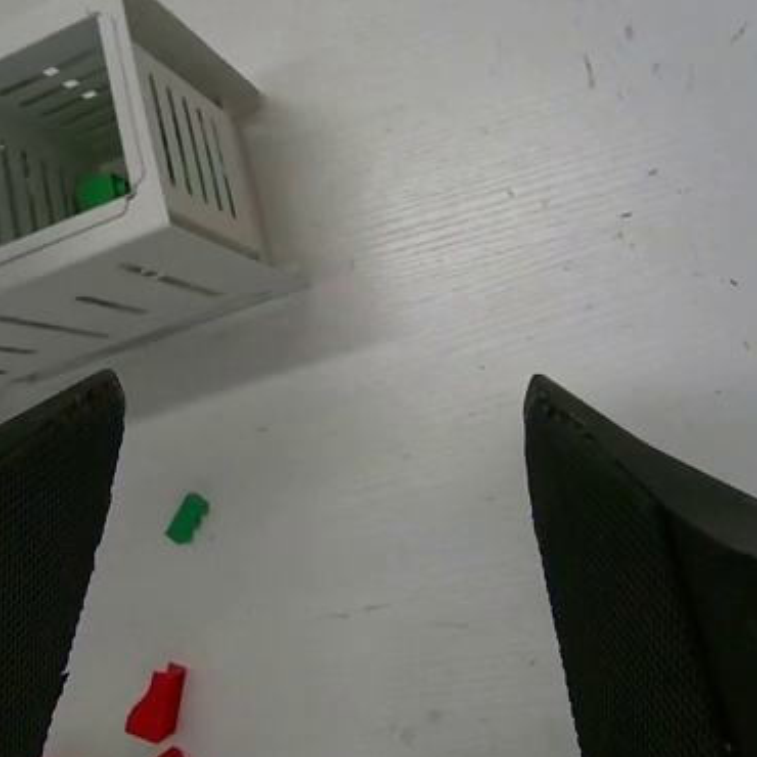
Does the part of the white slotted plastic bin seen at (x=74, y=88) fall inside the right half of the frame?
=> no
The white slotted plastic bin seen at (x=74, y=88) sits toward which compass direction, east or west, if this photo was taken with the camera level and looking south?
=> east
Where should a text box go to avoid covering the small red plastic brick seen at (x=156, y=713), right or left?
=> right
